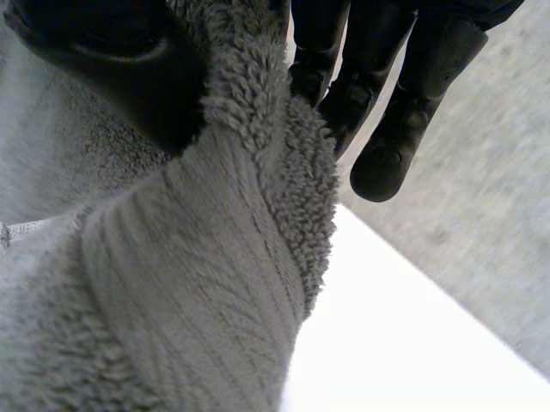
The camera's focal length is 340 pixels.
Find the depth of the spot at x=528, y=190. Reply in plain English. Depth: 49.6 cm.
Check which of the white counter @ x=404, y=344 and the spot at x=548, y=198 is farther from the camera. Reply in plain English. Farther: the spot at x=548, y=198
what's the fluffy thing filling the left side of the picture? a grey towel
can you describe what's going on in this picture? a black robotic hand is up close to a bunched grey towel, with its fingers coming in from the top. there's a bright white surface below and a speckled grey floor-like area off to the right.
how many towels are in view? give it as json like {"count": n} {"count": 1}
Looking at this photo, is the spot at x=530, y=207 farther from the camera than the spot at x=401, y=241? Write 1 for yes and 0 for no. 0
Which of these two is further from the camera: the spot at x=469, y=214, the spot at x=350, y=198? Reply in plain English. The spot at x=350, y=198, I'd say.
